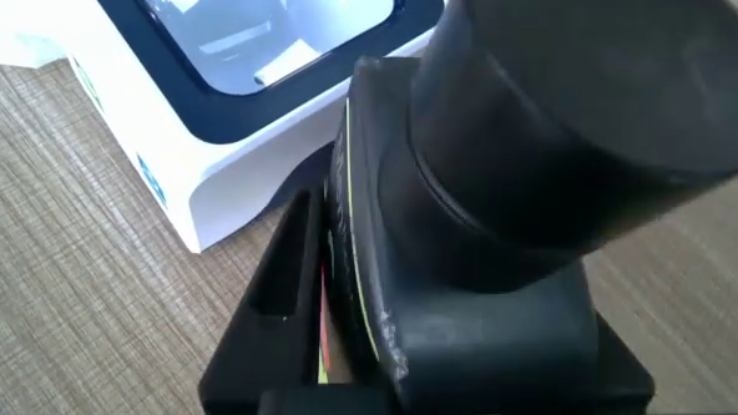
Looking through the camera, pixel <628, 293> is about 8 inches away.
In the real scene, the small dark container at pixel <484, 237> and pixel <82, 279> are separated by 6 inches, point to point.
The camera sees the small dark container at pixel <484, 237> at a depth of 2 inches.
Pixel <340, 81> and pixel <0, 124> are 6 inches apart.
Comparing pixel <110, 61> and pixel <75, 281>, the smaller distance from the camera belongs to pixel <110, 61>.
